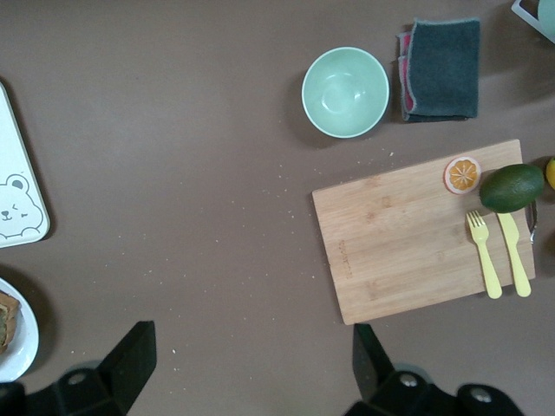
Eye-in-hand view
Question: depth of the surface at x=352, y=401
Answer: Its depth is about 615mm.

Question: depth of the surface at x=520, y=63
Answer: Its depth is about 501mm.

Question: depth of the surface at x=178, y=216
Answer: Its depth is about 546mm.

Question: depth of the surface at x=264, y=180
Answer: Its depth is about 535mm.

Question: depth of the surface at x=171, y=362
Answer: Its depth is about 599mm.

Question: depth of the surface at x=218, y=327
Answer: Its depth is about 585mm.

